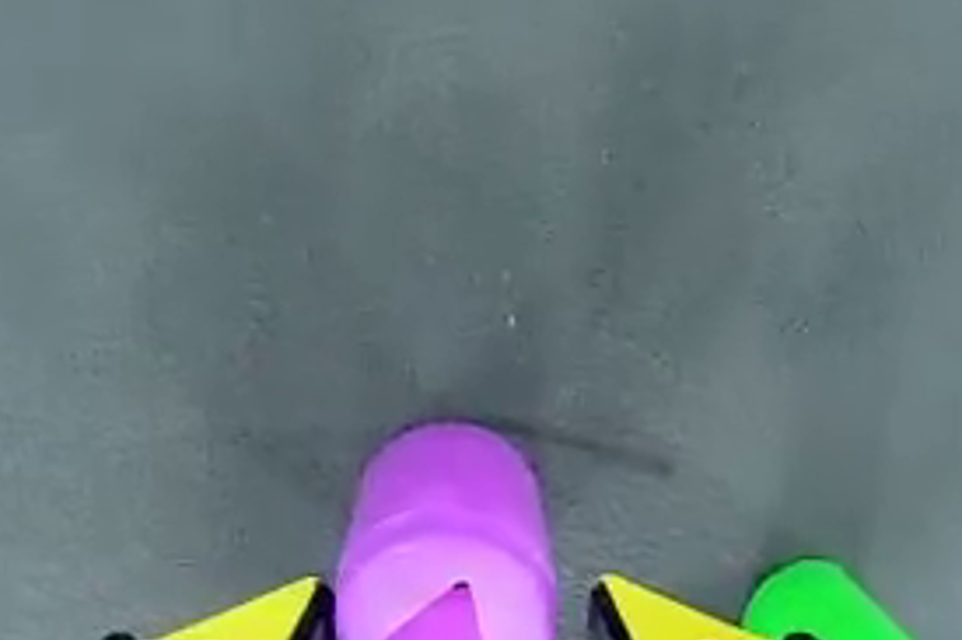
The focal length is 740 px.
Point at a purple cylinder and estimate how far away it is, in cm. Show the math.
Location: (446, 589)
Edges: (337, 571), (554, 571)
Apparent size = 554 - 337 = 217 px
Physical size ≈ 2.9 cm
Depth = focal length × physical size / apparent size = 740 × 2.9 / 217 = 9.9 cm
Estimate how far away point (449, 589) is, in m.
0.093
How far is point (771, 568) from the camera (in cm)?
14.5
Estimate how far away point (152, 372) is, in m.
0.141
